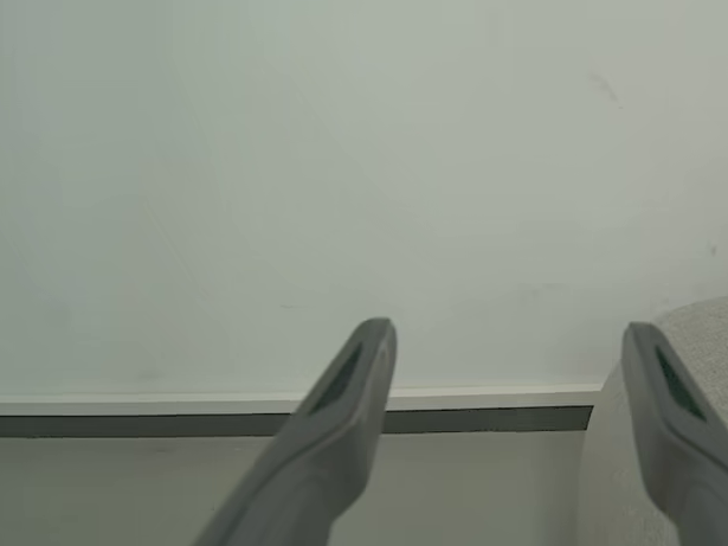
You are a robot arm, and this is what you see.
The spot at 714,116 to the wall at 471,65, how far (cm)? Roughly 23.8cm in a straight line.
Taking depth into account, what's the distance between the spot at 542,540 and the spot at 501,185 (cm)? They're about 38.2cm apart.
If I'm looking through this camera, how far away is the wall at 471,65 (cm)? About 53.8cm.
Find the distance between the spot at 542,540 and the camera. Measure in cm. Its depth is about 58.2cm.
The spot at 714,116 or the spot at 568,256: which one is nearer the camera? The spot at 714,116, by the look of it.
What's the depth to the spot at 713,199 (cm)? Close to 53.3cm.
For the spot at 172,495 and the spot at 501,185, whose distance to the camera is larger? It would be the spot at 172,495.
